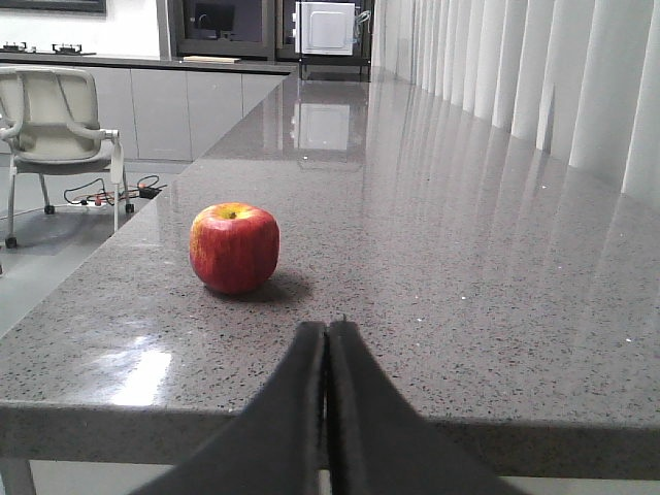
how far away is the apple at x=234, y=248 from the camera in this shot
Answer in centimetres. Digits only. 38.5
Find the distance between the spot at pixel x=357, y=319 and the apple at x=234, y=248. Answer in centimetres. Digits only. 10.7
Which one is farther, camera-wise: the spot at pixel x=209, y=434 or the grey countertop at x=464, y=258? grey countertop at x=464, y=258
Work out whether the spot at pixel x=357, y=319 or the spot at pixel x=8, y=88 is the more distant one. spot at pixel x=8, y=88
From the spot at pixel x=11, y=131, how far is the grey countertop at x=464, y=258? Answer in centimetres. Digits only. 256.7
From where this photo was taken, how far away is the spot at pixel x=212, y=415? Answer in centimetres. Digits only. 28.3
